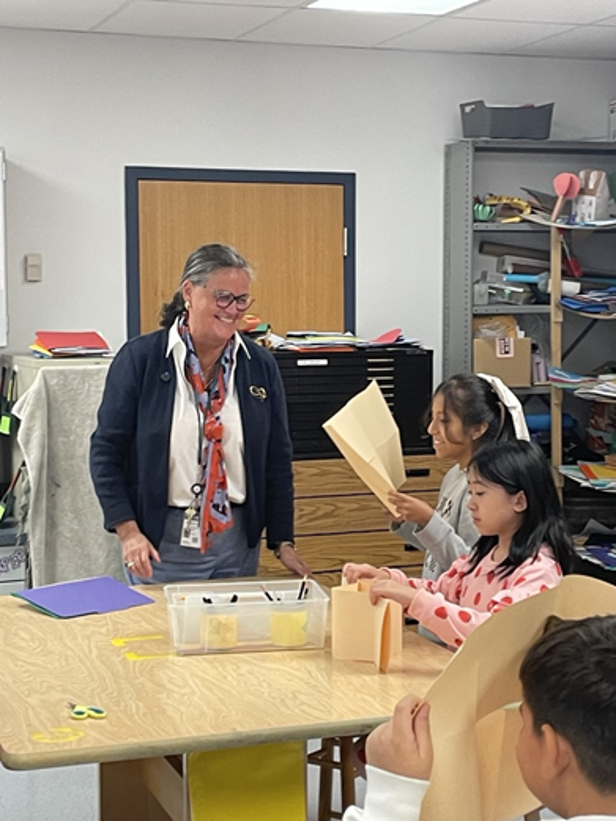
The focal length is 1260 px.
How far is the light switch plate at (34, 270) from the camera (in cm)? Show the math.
Opposite edges: (33, 253), (33, 283)
Actual span ≈ 12.2 cm
Span in pixels = 283 - 253 = 30 px
Distance from the camera = focal length × actual span / span in pixels = 1260 × 12.2 / 30 = 512.4 cm
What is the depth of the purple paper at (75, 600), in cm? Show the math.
Opposite edges: (13, 594), (154, 601)
Actual span ≈ 31.9 cm
Span in pixels = √((154 - 13)² + (601 - 594)²) = 141 px
Distance from the camera = focal length × actual span / span in pixels = 1260 × 31.9 / 141 = 285.1 cm
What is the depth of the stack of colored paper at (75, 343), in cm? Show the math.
Opposite edges: (30, 346), (110, 347)
Actual span ≈ 30.8 cm
Span in pixels = √((110 - 30)² + (347 - 346)²) = 80 px
Distance from the camera = focal length × actual span / span in pixels = 1260 × 30.8 / 80 = 485.1 cm
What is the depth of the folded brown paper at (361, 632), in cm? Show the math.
Opposite edges: (366, 581), (366, 663)
Actual span ≈ 15.5 cm
Span in pixels = 663 - 581 = 82 px
Distance from the camera = focal length × actual span / span in pixels = 1260 × 15.5 / 82 = 238.2 cm
